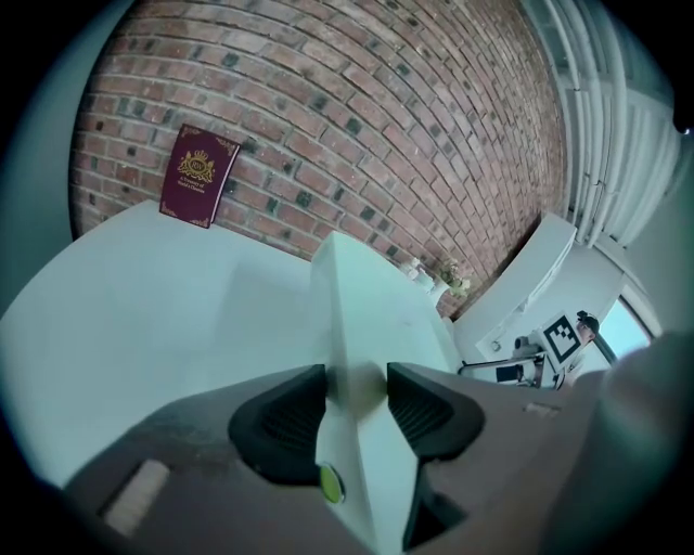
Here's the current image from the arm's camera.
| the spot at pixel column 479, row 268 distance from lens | 35.1 in |
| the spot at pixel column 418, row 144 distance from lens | 15.1 in |
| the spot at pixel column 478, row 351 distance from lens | 35.7 in |
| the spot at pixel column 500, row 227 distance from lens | 28.1 in |
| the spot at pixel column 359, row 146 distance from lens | 14.2 in |
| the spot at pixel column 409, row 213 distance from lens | 20.7 in |
